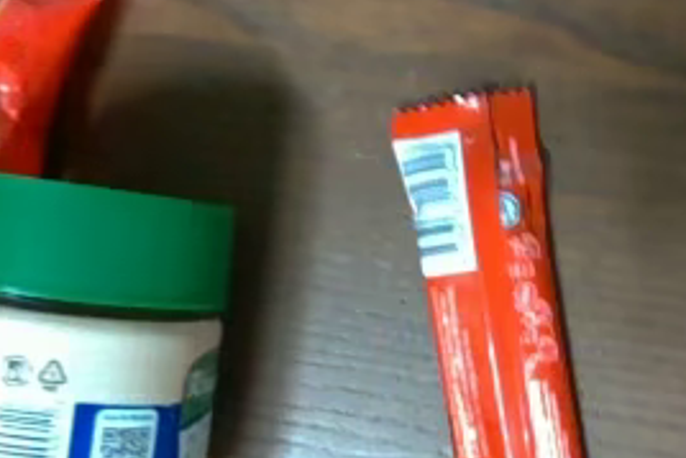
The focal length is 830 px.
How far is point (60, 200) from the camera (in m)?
0.15
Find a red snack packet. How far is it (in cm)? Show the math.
Position in the image: (467, 136)
Endpoints: (455, 431), (576, 411)
Size in the image = √((576 − 455)² + (431 − 411)²) = 123 px
Real size ≈ 2.8 cm
Distance from the camera = focal length × real size / size in the image = 830 × 2.8 / 123 = 18.9 cm
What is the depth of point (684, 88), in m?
0.19
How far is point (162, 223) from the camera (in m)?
0.16
